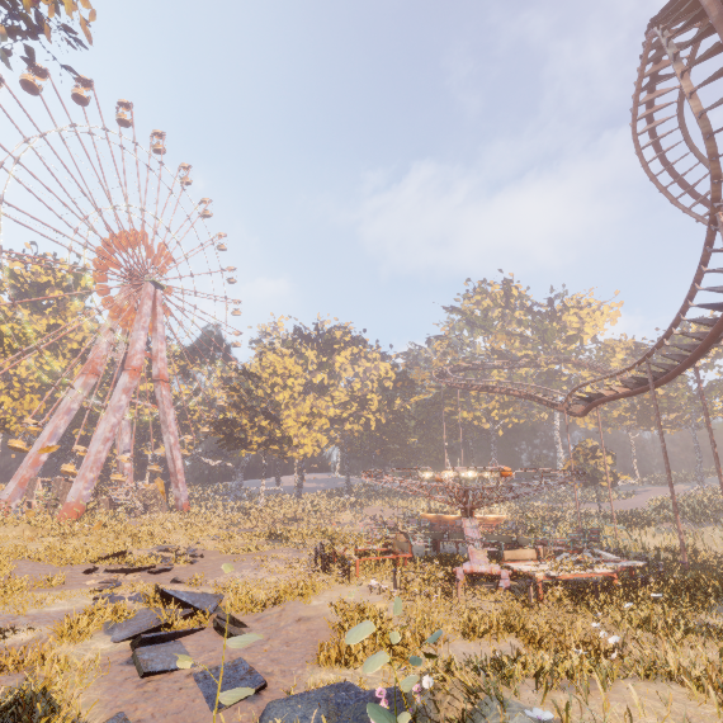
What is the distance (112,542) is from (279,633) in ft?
64.8

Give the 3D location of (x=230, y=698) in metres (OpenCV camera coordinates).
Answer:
(-1.34, 3.43, 3.92)

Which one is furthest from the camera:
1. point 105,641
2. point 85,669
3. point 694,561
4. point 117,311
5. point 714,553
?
point 117,311

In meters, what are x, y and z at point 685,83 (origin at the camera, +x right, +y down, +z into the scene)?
(10.83, -9.28, 14.49)

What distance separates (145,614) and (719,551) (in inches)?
1262

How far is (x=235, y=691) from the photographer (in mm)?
4004

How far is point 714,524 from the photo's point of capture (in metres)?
29.8

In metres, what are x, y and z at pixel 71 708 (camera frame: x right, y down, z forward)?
(-4.67, 5.59, 6.11)

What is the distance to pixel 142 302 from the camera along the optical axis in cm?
4633

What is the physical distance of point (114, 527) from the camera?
87.1ft

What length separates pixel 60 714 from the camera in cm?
570

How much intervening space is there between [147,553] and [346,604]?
47.2ft

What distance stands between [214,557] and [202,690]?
49.5 feet

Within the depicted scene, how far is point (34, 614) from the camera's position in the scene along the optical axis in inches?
417

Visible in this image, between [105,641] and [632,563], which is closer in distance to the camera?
[105,641]

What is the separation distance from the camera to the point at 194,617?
1035 centimetres

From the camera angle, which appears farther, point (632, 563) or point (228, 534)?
point (228, 534)

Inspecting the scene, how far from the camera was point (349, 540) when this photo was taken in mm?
19006

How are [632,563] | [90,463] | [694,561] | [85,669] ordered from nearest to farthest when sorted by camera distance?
[85,669], [632,563], [694,561], [90,463]

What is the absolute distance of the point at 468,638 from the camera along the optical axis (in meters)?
8.87

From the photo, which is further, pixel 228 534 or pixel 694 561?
pixel 228 534

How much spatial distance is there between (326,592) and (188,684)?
6.00m

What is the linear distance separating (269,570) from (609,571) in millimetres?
12119
